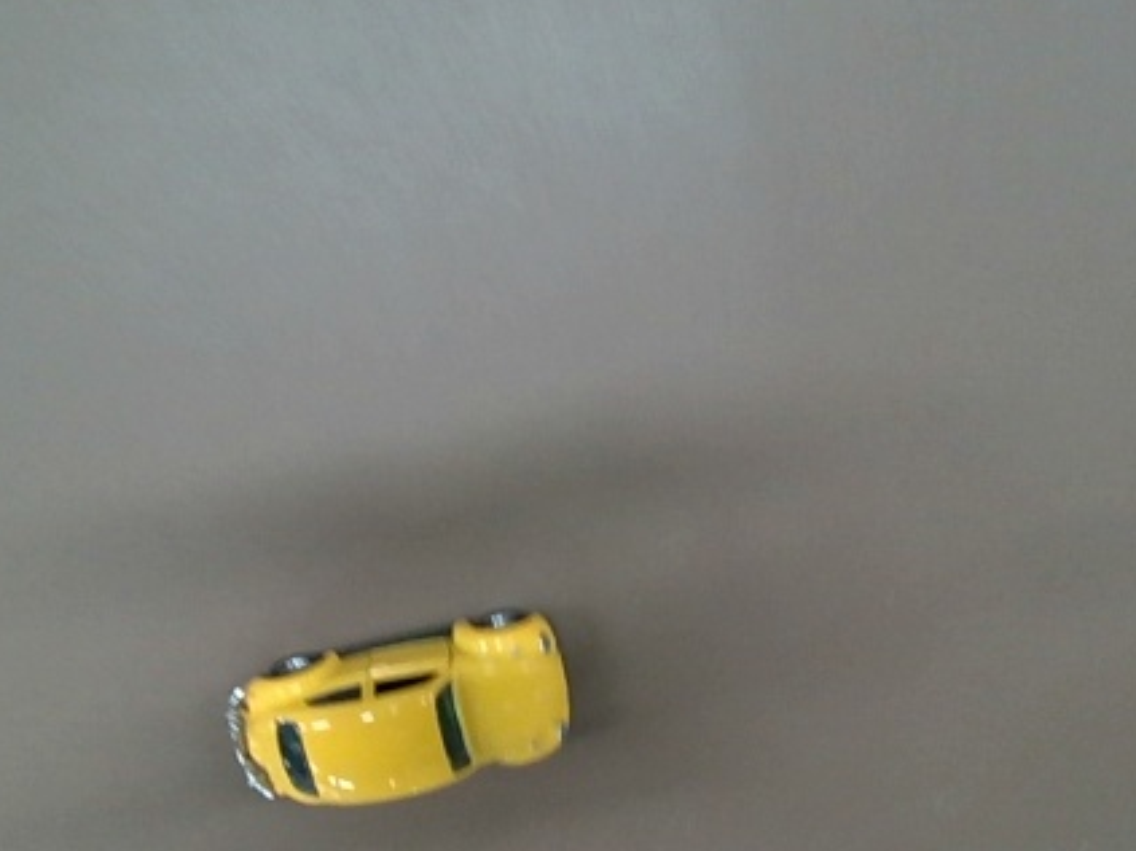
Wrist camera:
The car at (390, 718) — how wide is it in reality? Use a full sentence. The real-world width of the car at (390, 718) is close to 5.0cm.
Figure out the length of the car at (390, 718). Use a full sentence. At full length, the car at (390, 718) measures close to 11.0cm.
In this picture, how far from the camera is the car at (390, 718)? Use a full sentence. In this image, the depth of the car at (390, 718) is roughly 31.7cm.
